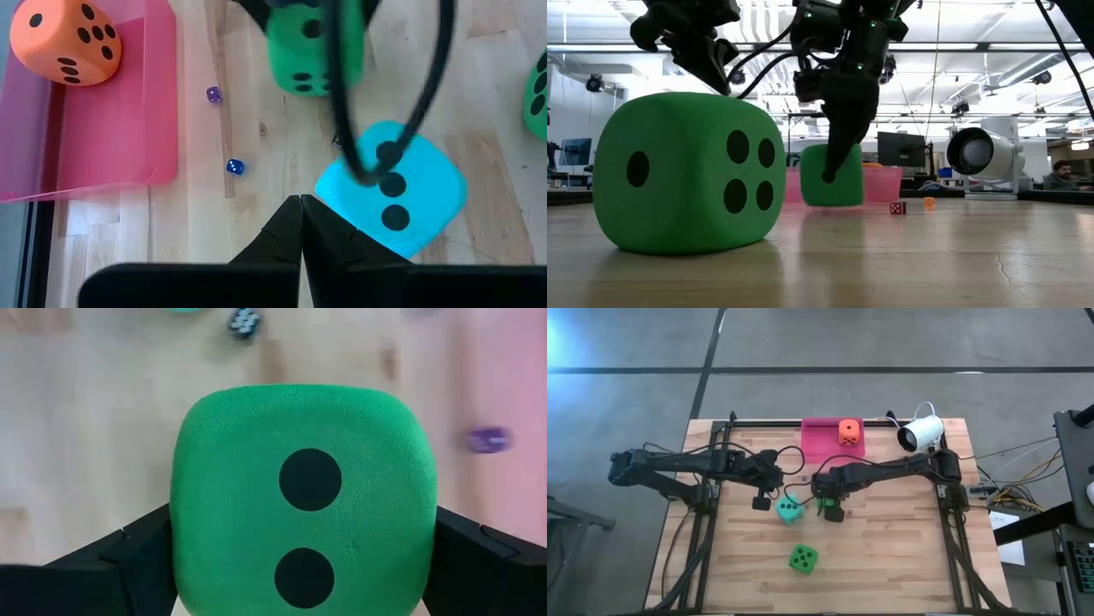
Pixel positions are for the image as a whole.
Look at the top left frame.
Compared with the fingertips, the teal die near [393, 185] sits off to the side by 6.7 cm right.
Depth-wise, along the approach, the teal die near [393, 185] lies in front of the fingers by 6.8 cm.
